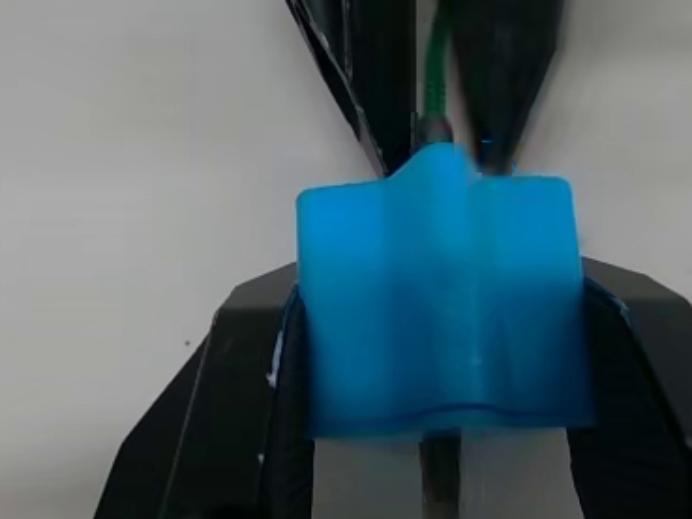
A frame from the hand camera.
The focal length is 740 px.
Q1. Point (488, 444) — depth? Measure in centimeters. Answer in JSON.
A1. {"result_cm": 9.1}

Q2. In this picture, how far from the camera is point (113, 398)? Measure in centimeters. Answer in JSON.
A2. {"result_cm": 10.0}

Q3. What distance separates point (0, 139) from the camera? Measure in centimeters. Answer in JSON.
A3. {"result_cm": 11.0}

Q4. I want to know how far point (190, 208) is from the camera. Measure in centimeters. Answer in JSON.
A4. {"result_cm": 10.4}

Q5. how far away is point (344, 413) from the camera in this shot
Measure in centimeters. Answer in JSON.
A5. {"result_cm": 7.6}

